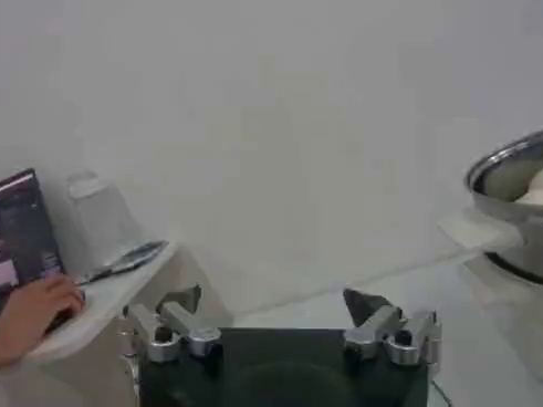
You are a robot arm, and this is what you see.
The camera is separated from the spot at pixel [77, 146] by 74.2 cm.
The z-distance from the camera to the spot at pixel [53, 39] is 69.0 cm.
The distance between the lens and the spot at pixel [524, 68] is 60.2 cm.
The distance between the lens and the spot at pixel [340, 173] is 68.7 cm.
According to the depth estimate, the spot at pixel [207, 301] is 79.5 cm from the camera.
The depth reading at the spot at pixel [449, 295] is 59.0 cm.
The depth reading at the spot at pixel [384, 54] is 62.4 cm.
